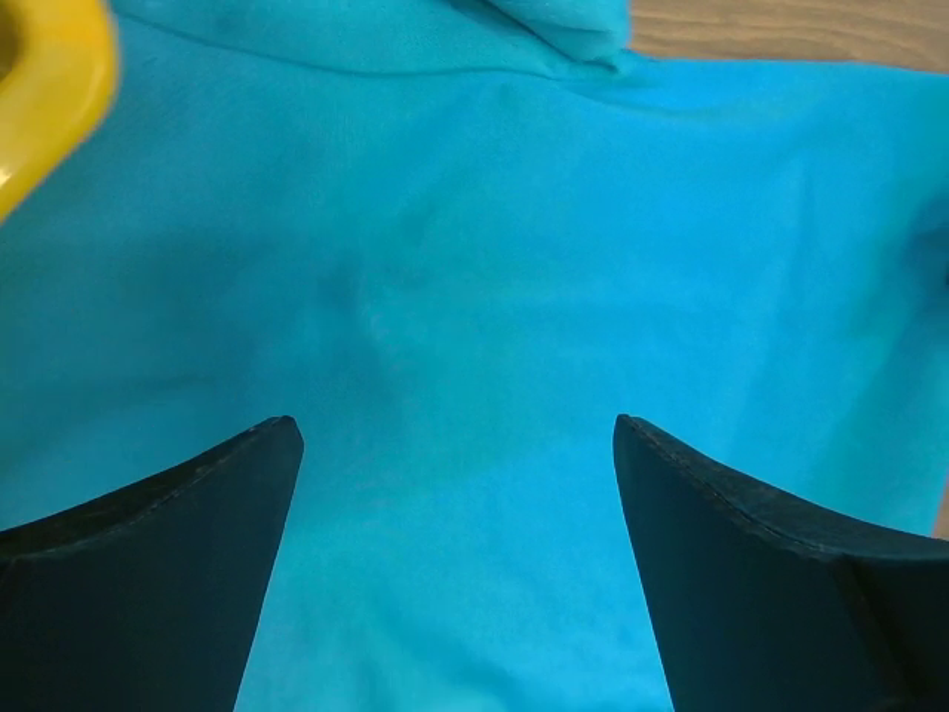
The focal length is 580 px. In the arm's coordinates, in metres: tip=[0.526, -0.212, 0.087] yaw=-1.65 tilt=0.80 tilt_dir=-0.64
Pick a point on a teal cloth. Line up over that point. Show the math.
Teal cloth: at (452, 233)
Where the gripper would land: (386, 381)
Offset right in the image ≈ 0.024 m
Offset up in the image ≈ 0.048 m
Image right, in the arm's axes = (cos(yaw), sin(yaw)) = (cos(-1.65), sin(-1.65)) = (-0.079, -0.997)
Image up, in the arm's axes = (-sin(yaw), cos(yaw)) = (0.997, -0.079)
Move = offset right · image right + offset up · image up = 0.024 · (-0.079, -0.997) + 0.048 · (0.997, -0.079) = (0.046, -0.028) m
Goal = tip + move = (0.526, -0.212) + (0.046, -0.028) = (0.572, -0.240) m
Length of the move = √(0.046² + (-0.028)²) = 0.054 m
Lined up to begin with (within 0.02 m)? 0.054 ≥ 0.02, so no
